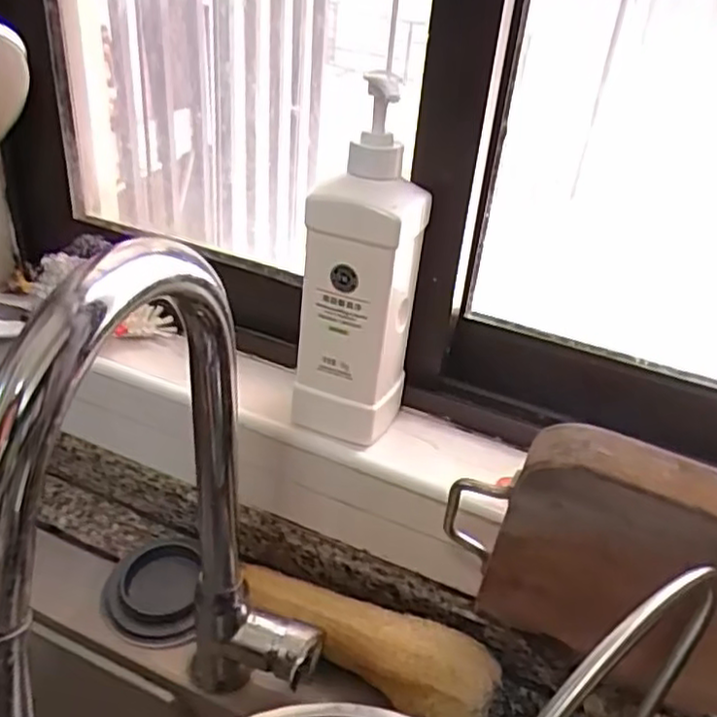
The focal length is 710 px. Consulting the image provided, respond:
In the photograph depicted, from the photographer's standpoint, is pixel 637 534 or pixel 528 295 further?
pixel 528 295

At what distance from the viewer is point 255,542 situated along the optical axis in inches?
26.20

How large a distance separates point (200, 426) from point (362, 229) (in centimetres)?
17.7

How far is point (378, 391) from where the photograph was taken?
56.5 centimetres

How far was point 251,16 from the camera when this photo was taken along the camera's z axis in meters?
1.946

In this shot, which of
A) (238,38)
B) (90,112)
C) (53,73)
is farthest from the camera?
(238,38)

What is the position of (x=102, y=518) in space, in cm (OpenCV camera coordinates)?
(-25.9, 16.2, 71.9)

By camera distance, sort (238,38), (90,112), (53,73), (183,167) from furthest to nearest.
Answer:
(238,38) > (183,167) > (90,112) > (53,73)

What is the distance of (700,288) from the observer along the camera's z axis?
94.4 centimetres

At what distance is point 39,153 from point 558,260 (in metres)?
0.614

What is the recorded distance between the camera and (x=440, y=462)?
1.879 ft

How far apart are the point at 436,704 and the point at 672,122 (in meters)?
0.560

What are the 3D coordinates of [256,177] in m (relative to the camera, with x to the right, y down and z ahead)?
(-0.305, -0.540, 2.115)

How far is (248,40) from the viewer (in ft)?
6.599

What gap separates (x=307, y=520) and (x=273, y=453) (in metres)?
0.072

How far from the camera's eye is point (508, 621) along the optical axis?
53.6cm

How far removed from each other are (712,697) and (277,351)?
17.82 inches

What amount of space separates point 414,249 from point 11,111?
449 mm

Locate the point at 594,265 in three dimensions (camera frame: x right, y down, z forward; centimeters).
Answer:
(30.6, -12.0, 92.1)

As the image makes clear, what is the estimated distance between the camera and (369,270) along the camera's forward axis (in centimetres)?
51.4

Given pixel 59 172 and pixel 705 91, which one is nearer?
pixel 705 91

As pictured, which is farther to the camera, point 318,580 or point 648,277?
point 648,277

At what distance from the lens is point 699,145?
2.381 feet
